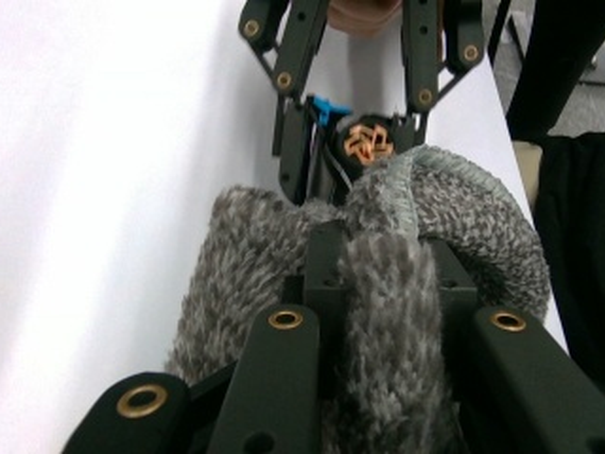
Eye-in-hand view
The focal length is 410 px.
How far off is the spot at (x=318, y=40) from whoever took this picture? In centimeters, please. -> 16.4 centimeters
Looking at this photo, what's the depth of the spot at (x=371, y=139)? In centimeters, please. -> 14.1 centimeters
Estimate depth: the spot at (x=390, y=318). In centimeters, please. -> 6.7 centimeters
